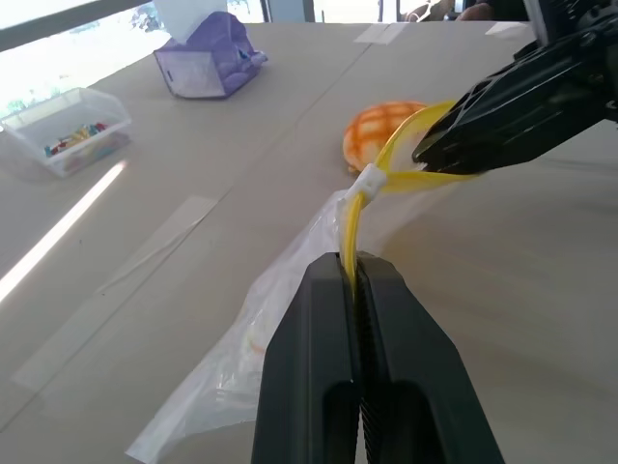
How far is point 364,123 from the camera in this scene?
0.309 metres

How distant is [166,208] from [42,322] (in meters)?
0.123

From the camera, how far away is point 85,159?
39.8 cm

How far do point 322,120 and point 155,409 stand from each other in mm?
307

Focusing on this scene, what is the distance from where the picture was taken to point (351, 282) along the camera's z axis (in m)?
0.081

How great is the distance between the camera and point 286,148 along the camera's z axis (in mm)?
364

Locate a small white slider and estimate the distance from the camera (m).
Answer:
[372, 179], 0.123 m

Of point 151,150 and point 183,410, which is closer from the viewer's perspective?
point 183,410

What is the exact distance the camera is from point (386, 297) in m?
0.072

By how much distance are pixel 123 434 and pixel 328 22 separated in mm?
677

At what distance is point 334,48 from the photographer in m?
0.554

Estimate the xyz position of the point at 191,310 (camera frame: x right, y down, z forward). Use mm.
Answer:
(-73, 46, 237)

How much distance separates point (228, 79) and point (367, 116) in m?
0.226

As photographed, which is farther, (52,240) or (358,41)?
(358,41)

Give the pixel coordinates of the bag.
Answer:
(290, 290)

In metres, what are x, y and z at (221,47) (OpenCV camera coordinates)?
(-0.102, -0.222, 0.444)

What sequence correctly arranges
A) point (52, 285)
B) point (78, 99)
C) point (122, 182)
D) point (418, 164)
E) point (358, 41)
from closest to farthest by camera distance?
point (418, 164)
point (52, 285)
point (122, 182)
point (78, 99)
point (358, 41)

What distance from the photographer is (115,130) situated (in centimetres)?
40.4

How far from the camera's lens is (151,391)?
200mm
